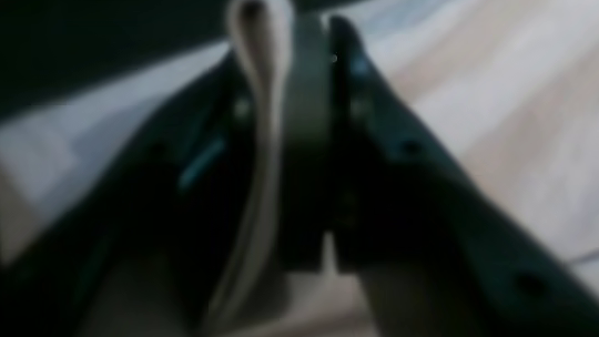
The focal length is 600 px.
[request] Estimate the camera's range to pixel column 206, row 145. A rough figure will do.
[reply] 86 mm
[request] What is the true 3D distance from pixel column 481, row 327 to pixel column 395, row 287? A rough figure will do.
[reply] 25 mm
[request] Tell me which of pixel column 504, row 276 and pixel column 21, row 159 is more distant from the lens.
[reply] pixel column 21, row 159
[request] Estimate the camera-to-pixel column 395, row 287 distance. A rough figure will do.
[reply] 88 mm
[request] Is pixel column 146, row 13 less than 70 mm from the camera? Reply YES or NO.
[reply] NO
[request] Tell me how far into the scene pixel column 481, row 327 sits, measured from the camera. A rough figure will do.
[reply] 64 mm
